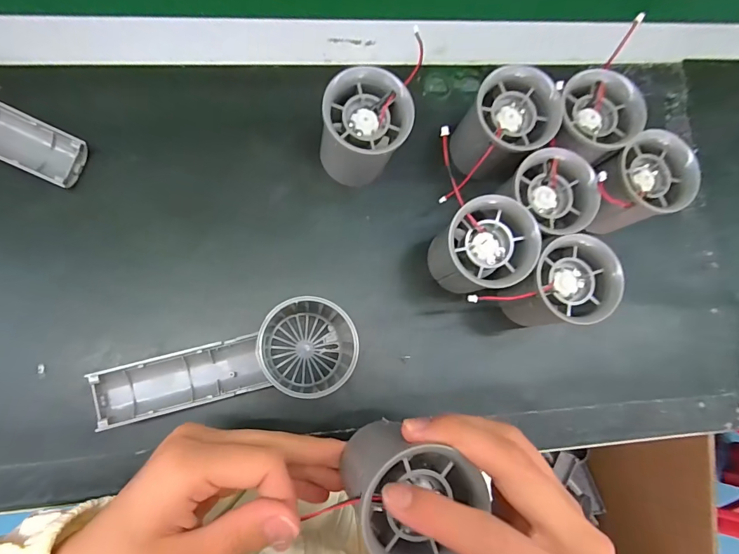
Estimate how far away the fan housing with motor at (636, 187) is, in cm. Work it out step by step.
Endpoints: (598, 178), (700, 178)
Real span ≈ 7.3 cm
Span in pixels = 700 − 598 = 102 px
Focal length ≈ 380 px
Distance from the camera = focal length × real span / span in pixels = 380 × 7.3 / 102 = 27.2 cm
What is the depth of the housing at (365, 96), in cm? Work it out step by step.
Endpoints: (416, 25), (342, 184)
Real span ≈ 11.9 cm
Span in pixels = √((416 − 342)² + (184 − 25)²) = 175 px
Distance from the camera = focal length × real span / span in pixels = 380 × 11.9 / 175 = 25.8 cm
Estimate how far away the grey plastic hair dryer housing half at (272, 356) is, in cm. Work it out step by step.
Endpoints: (86, 379), (358, 337)
Real span ≈ 17.3 cm
Span in pixels = √((358 − 86)² + (379 − 337)²) = 275 px
Distance from the camera = focal length × real span / span in pixels = 380 × 17.3 / 275 = 23.9 cm
